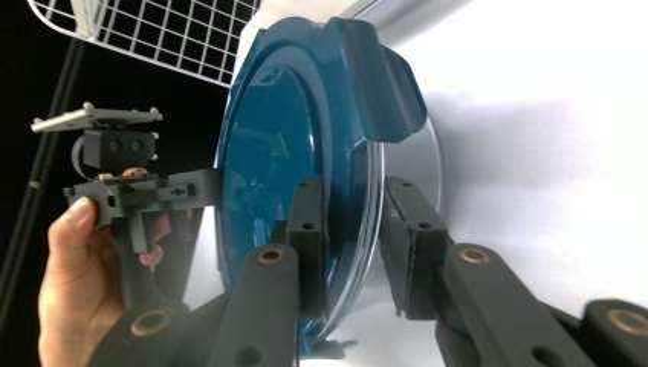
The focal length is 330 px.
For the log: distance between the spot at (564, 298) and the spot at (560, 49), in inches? Approx. 3.5in
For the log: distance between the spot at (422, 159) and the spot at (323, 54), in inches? Approx. 3.2in
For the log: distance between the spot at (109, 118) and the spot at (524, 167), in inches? Approx. 10.9in
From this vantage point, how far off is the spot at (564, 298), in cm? Approx. 10.5cm
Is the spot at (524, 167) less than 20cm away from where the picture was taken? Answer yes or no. Yes
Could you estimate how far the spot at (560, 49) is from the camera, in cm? Approx. 12.1cm
